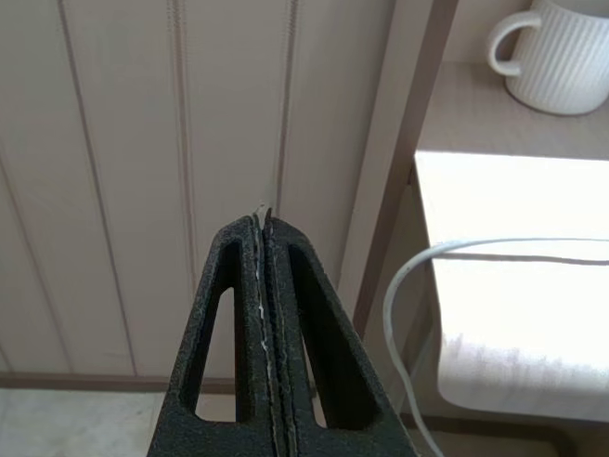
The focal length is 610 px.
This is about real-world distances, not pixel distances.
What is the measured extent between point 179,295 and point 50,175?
0.28m

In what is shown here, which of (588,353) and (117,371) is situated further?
(117,371)

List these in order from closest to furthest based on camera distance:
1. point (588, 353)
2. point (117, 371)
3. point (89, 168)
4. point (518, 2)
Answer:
point (588, 353) → point (518, 2) → point (89, 168) → point (117, 371)

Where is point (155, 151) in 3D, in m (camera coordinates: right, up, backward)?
(-0.174, 0.089, -0.682)

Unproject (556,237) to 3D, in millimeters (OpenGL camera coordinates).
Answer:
(171, -7, -451)

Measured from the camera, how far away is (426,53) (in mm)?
436

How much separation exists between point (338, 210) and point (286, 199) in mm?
68

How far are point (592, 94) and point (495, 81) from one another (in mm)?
81

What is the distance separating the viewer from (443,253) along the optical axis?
1.422 ft

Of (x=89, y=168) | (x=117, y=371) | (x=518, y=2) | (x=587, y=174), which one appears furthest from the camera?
(x=117, y=371)

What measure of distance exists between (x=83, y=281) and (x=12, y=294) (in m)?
0.12

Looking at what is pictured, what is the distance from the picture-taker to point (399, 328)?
55.7cm

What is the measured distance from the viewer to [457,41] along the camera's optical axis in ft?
1.95

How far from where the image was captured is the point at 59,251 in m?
0.78

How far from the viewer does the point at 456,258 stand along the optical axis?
1.417ft

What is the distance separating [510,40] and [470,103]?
58 millimetres

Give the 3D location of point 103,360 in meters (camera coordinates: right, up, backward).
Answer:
(-0.344, -0.224, -0.977)

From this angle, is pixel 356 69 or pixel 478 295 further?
pixel 356 69

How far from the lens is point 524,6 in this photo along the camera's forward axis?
22.70 inches

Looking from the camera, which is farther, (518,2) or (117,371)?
(117,371)

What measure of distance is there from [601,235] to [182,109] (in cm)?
40.9

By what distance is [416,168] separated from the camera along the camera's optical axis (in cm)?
49.6

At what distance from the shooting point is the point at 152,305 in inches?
34.65
